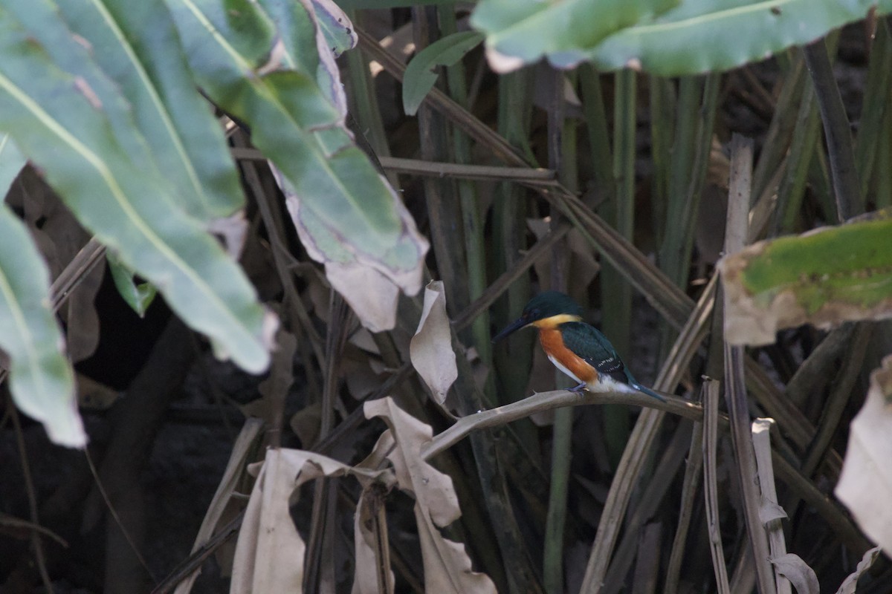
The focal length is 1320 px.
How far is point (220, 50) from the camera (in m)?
0.612
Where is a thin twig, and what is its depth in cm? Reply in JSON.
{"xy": [549, 403], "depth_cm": 71.8}
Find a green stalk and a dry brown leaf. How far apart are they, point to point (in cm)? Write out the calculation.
Green stalk: at (624, 227), depth ≈ 92.5 cm
Dry brown leaf: at (58, 255), depth ≈ 94.7 cm
Difference in the image plane ≈ 40.4 cm
Depth difference = 94.7 − 92.5 = 2.2 cm
Total distance = √(difference in the image plane² + depth difference²) = √(40.4² + 2.2²) = 40.5 cm
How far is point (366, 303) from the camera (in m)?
0.629
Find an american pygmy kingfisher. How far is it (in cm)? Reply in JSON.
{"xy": [576, 344], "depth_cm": 98.2}
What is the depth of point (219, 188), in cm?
57.4
